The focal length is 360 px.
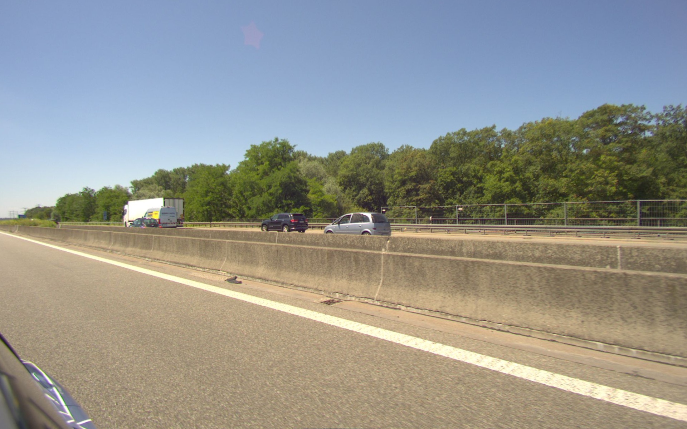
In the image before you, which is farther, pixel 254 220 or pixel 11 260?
pixel 254 220

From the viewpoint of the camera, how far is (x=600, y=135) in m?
57.2

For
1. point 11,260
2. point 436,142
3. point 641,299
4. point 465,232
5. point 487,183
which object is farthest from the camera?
point 436,142

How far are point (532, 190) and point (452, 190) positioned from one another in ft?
44.0

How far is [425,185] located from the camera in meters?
71.7

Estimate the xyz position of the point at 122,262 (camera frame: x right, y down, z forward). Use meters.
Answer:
(-7.48, 1.66, 12.41)

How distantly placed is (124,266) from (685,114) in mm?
86567

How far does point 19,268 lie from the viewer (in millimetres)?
11201

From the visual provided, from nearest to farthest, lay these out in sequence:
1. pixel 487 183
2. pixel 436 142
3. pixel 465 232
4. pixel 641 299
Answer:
pixel 641 299
pixel 465 232
pixel 487 183
pixel 436 142

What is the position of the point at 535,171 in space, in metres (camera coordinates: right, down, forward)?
(34.31, -7.07, 62.02)

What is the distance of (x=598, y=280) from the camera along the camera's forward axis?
3.98 m

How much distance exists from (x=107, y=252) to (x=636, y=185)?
220 feet

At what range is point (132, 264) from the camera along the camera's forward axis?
1177 centimetres

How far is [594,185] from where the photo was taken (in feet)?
168

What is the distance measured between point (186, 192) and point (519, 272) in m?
68.2

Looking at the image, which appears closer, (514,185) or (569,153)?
(569,153)

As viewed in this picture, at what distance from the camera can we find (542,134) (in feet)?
195

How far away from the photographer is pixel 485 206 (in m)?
66.9

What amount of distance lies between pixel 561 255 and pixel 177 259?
10335 millimetres

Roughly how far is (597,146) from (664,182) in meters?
15.0

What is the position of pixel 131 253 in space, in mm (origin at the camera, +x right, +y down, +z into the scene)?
(-8022, 1509, 13844)

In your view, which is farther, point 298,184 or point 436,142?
point 436,142

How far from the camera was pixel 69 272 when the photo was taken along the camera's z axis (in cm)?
1006
